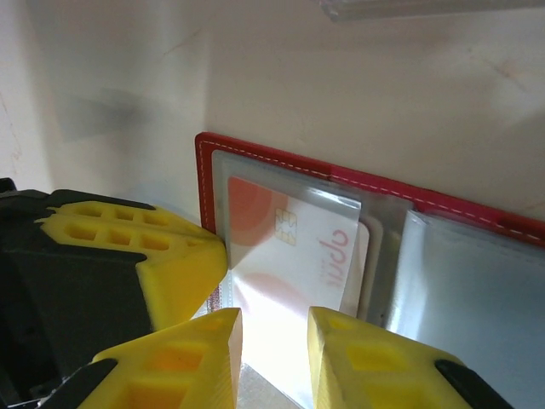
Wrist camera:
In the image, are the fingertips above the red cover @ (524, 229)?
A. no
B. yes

A.

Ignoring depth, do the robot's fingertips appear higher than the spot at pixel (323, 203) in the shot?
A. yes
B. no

B.

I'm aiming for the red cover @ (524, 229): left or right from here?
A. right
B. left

A.

